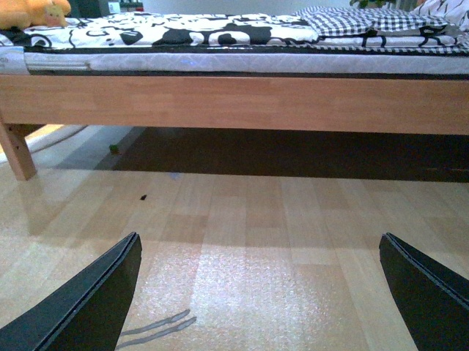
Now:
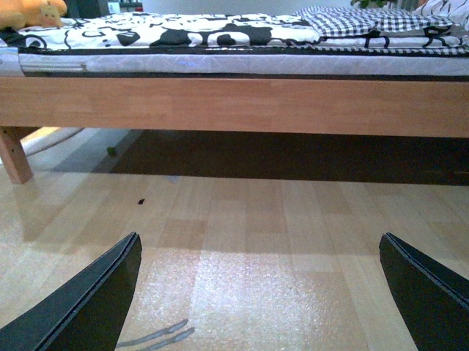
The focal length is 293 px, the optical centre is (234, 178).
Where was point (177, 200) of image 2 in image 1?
[179, 196]
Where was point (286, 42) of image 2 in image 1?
[285, 41]
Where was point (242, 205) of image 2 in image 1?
[243, 200]
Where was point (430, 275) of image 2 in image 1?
on the gripper
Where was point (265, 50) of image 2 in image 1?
[265, 49]
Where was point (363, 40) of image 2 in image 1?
[361, 39]
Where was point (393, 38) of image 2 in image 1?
[390, 37]
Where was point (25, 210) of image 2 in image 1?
[30, 206]
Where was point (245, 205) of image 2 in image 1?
[245, 201]
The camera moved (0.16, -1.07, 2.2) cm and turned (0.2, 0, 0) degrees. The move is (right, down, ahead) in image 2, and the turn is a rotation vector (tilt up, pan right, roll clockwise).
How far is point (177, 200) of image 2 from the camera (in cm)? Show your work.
In image 1: (179, 196)
Lens distortion: small
Corrected for the turn = (179, 196) rotated by (-0.2, 0, 0) degrees = (179, 197)
Parallax in y = 197 − 200 = -3 px, too small to triangulate
Estimated depth ≈ 106.2 cm
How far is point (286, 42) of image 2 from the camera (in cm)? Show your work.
In image 1: (285, 41)
Lens distortion: small
Corrected for the turn = (285, 41) rotated by (-0.2, 0, 0) degrees = (285, 42)
Parallax in x = 285 − 286 = -1 px, too small to triangulate
Estimated depth ≈ 88.8 cm
